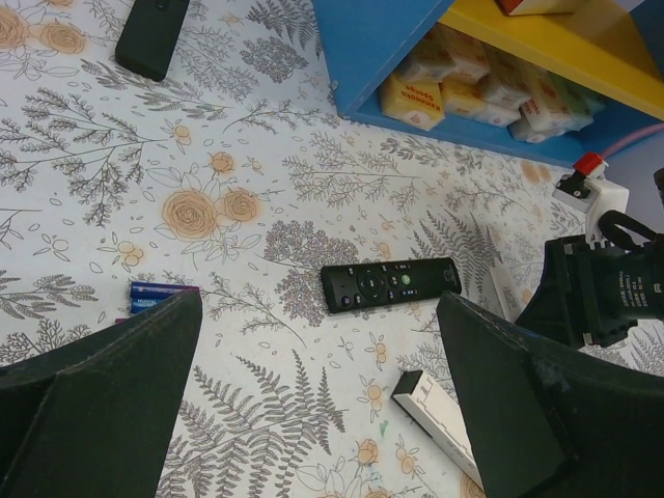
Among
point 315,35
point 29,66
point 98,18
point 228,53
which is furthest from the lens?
point 315,35

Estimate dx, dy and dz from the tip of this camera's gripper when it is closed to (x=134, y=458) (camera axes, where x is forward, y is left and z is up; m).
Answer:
(-0.051, 0.045, -0.032)

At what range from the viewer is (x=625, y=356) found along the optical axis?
0.541m

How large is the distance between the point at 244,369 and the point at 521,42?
36.5 cm

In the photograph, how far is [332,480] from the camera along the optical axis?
282mm

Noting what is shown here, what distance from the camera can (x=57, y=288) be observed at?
0.784ft

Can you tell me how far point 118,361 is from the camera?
9.1cm

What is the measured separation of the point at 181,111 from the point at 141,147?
5.0 centimetres

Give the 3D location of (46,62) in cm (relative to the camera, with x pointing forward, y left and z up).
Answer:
(28.3, 19.6, 13.4)

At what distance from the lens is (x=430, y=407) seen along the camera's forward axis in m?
0.314

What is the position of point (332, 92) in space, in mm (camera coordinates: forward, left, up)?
(425, -9, 168)

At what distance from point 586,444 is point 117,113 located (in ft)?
1.084

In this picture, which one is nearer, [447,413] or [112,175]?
[112,175]

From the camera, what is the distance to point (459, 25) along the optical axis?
33.0cm

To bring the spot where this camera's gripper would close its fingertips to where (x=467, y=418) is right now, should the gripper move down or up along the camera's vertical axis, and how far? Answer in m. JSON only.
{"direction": "down", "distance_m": 0.032}

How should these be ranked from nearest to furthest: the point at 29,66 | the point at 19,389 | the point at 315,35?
1. the point at 19,389
2. the point at 29,66
3. the point at 315,35

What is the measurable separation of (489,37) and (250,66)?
8.44 inches

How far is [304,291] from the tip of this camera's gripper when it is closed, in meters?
0.176

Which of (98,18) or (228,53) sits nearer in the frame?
(98,18)

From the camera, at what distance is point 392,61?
355 millimetres

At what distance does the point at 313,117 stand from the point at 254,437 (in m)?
0.288

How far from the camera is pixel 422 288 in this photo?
372mm

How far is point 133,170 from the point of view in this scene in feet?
0.944

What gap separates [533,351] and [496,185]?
48.2cm

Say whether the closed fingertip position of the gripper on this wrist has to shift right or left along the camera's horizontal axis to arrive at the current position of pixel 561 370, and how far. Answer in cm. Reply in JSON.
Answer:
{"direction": "right", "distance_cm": 4.7}

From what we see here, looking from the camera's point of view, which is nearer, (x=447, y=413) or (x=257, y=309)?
(x=257, y=309)

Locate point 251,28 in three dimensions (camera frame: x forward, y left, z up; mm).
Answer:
(398, 71, 221)
